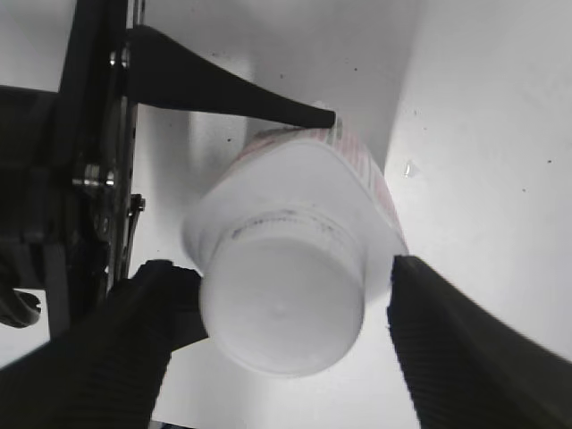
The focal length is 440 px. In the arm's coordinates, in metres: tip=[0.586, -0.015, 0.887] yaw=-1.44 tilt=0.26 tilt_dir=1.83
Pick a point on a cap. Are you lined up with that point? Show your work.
Cap: pixel (281, 308)
Where the gripper would land: (284, 289)
Error right in the image ≈ 0.003 m
Error up in the image ≈ 0.006 m (measured parallel to the ground, though from here the point appears below the landing spot)
Image right, in the arm's axes = (cos(yaw), sin(yaw)) = (cos(-1.44), sin(-1.44)) = (0.130, -0.991)
Image up, in the arm's axes = (-sin(yaw), cos(yaw)) = (0.991, 0.130)
Move = error right · image right + error up · image up = 0.003 · (0.130, -0.991) + 0.006 · (0.991, 0.130) = (0.006, -0.002) m
Goal = tip + move = (0.586, -0.015) + (0.006, -0.002) = (0.592, -0.017) m
Length of the move = √(0.006² + (-0.002)²) = 0.006 m
Lined up (within 0.02 m)? 0.006 < 0.02, so yes
